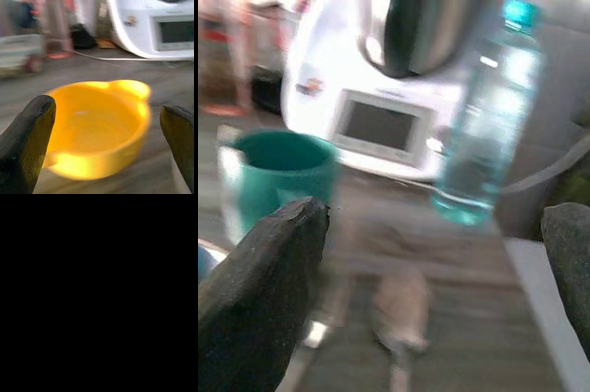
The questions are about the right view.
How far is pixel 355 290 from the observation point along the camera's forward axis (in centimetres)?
25.6

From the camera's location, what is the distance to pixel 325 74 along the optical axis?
0.452 m

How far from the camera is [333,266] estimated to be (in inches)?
10.88

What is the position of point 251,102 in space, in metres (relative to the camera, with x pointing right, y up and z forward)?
(-0.250, 0.164, 0.576)

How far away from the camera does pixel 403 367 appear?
0.209 m

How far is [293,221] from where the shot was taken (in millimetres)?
79

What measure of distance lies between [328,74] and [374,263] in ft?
0.948

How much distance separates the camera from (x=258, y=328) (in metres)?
0.061

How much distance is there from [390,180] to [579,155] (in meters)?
0.400

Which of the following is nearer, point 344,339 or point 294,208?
point 294,208

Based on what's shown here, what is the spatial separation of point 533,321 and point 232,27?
21.94 inches

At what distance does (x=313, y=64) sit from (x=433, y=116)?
0.597ft

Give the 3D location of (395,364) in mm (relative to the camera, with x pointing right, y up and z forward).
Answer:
(1, -106, 209)

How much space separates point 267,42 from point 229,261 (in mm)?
625

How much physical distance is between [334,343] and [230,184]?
12.5 centimetres

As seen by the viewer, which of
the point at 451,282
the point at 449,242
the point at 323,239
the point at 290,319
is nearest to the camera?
the point at 290,319

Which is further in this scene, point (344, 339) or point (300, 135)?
point (300, 135)

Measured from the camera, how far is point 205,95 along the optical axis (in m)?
0.537

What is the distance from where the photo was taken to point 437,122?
43.0cm

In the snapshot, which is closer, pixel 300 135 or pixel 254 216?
pixel 254 216

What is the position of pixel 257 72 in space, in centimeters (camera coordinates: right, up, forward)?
(-23.6, 21.2, 56.7)

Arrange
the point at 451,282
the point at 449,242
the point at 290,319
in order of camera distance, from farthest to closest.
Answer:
the point at 449,242 → the point at 451,282 → the point at 290,319

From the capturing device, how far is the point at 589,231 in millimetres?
77
